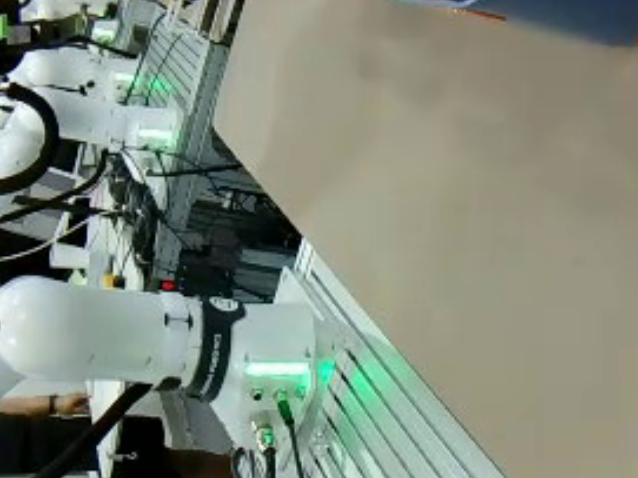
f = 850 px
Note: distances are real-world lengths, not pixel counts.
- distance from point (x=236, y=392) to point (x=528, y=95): 69.1 centimeters
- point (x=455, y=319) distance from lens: 52.1 centimeters
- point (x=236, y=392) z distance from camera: 107.8 centimeters
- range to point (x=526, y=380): 44.6 centimeters
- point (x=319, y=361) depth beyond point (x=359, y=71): 34.4 centimeters
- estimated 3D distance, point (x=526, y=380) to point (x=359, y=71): 36.9 centimeters
